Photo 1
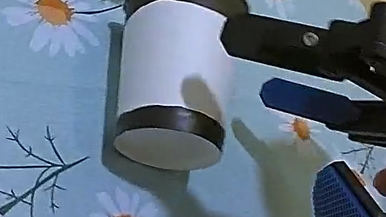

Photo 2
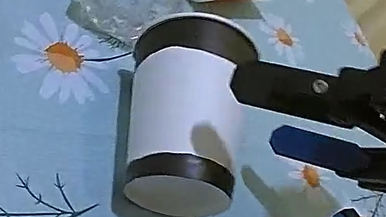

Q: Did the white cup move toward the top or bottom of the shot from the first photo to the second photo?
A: bottom
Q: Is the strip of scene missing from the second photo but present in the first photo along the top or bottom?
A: bottom
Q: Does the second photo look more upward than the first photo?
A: yes
